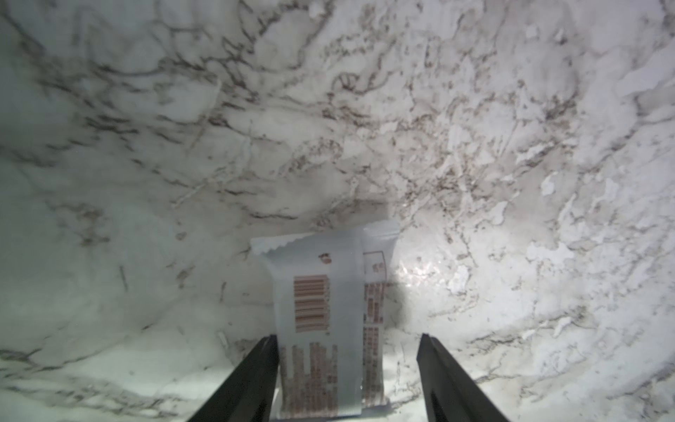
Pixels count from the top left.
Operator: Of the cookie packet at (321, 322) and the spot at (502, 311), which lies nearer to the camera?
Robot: The cookie packet at (321, 322) is nearer the lens.
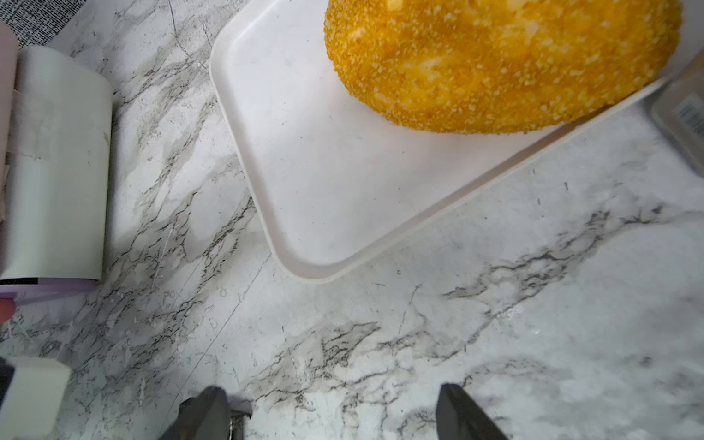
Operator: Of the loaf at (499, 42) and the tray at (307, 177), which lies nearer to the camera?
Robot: The loaf is nearer the lens.
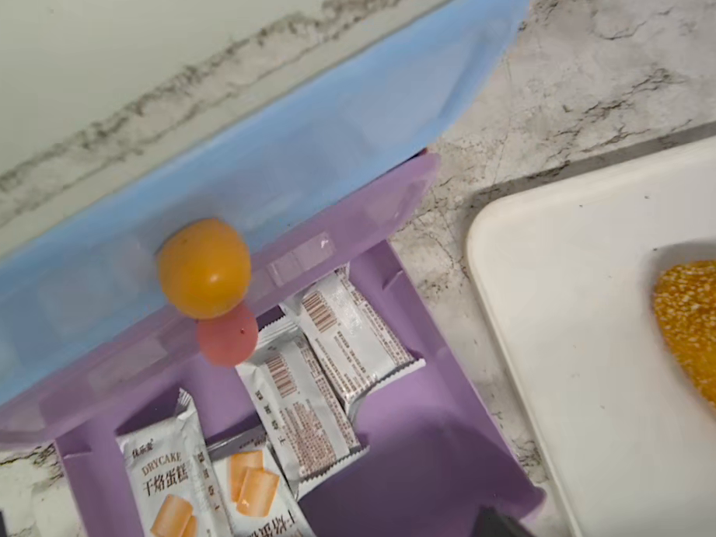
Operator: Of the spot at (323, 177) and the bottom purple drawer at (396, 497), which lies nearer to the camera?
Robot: The spot at (323, 177) is nearer the lens.
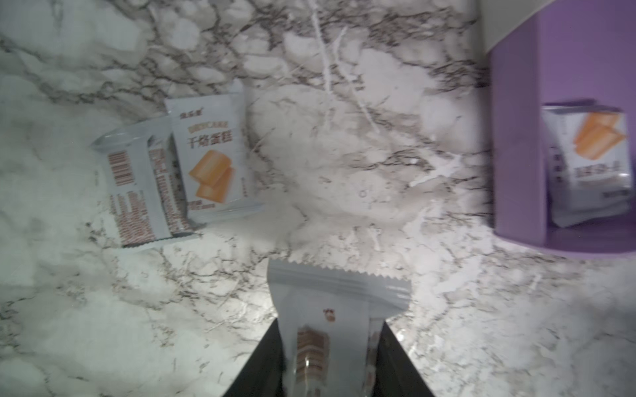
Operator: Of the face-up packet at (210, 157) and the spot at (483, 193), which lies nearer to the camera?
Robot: The face-up packet at (210, 157) is nearer the lens.
